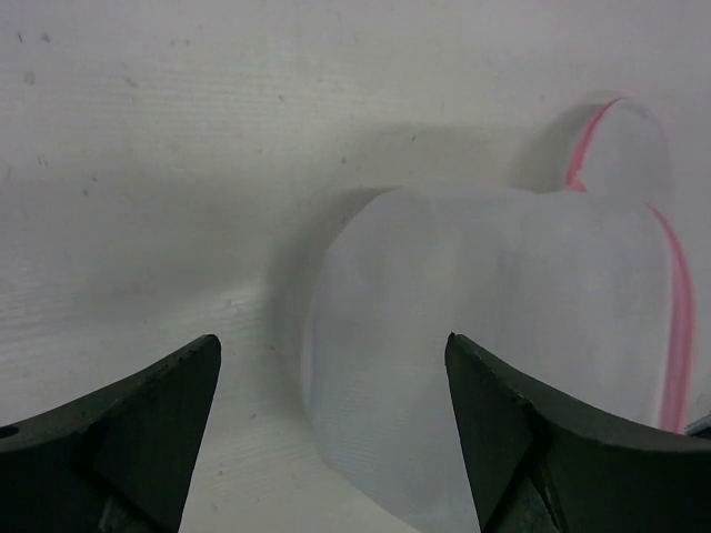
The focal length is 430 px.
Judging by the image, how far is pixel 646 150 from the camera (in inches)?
13.38

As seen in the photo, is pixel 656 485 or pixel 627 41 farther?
pixel 627 41

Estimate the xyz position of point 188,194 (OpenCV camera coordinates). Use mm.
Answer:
(-80, -35, 199)

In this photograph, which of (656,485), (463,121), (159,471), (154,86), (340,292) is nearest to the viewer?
(656,485)

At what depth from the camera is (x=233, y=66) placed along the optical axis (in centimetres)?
19.5

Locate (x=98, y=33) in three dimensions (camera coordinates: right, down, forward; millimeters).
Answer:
(-105, -94, 170)

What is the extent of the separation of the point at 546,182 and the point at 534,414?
25.1 centimetres

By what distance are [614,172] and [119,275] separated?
341mm

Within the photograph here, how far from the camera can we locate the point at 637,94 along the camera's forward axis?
0.321m

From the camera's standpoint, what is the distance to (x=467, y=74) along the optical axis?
0.822 ft

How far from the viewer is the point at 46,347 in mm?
187

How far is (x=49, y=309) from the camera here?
0.184m

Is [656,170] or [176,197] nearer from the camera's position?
[176,197]

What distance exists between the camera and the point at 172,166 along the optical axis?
0.634ft

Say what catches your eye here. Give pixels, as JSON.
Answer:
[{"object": "bag", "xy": [500, 334]}]

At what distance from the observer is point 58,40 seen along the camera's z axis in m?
0.166

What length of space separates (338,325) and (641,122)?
0.288m

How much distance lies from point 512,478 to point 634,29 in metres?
0.343
